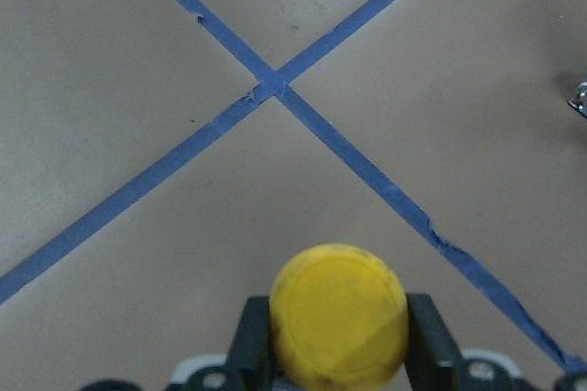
Question: Wrist camera view: which way, up or down, to aim the gripper at the yellow button?
Answer: up

